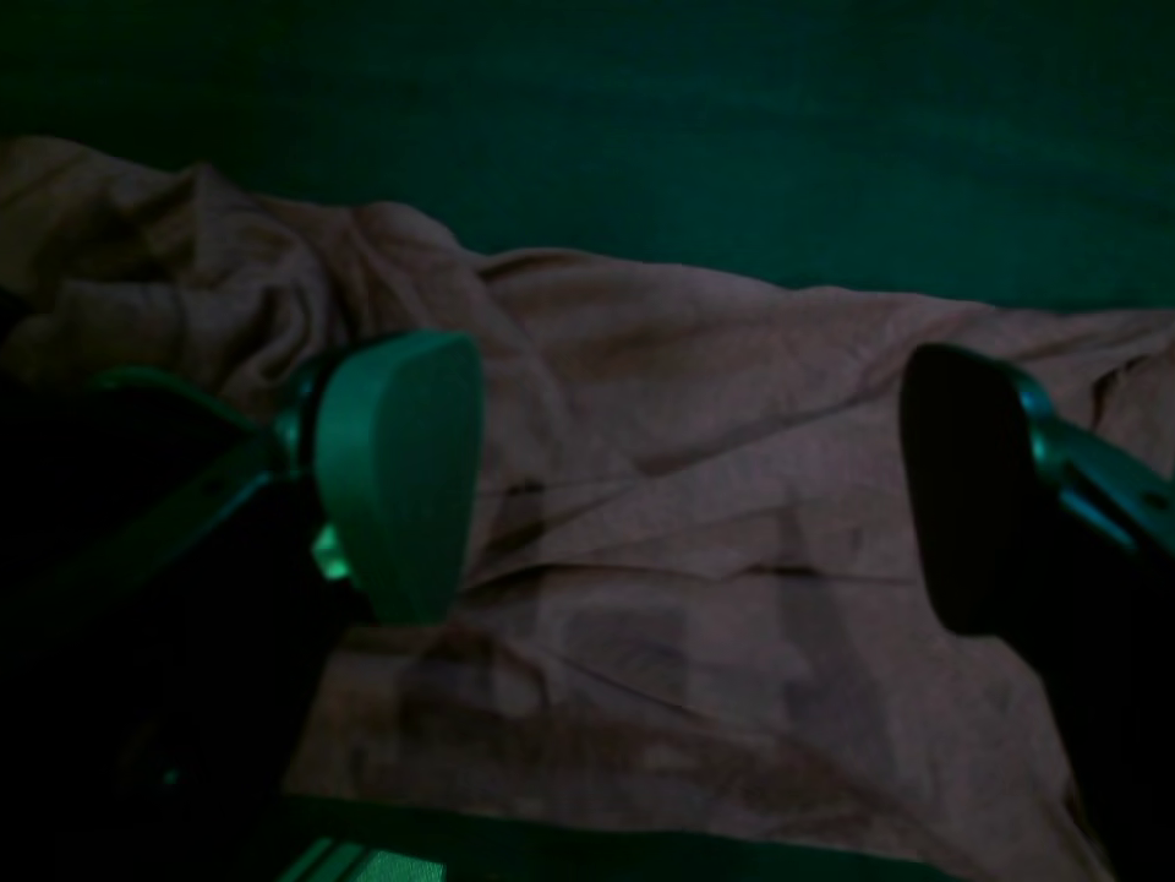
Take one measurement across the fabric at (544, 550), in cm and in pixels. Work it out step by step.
Physical size ≈ 19.3 cm
Edge pixels: (504, 816), (589, 255)
Size in the image = √((589 − 504)² + (816 − 255)²) = 567 px
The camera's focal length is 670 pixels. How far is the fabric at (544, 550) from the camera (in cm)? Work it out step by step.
Distance from the camera = focal length × physical size ÷ size in the image = 670 × 19.3 ÷ 567 = 22.8 cm
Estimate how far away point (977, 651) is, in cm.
22.7
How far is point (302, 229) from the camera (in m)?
0.233
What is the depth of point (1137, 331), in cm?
22.5
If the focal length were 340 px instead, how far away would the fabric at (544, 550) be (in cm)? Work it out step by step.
Distance from the camera = focal length × physical size ÷ size in the image = 340 × 19.3 ÷ 567 = 11.6 cm
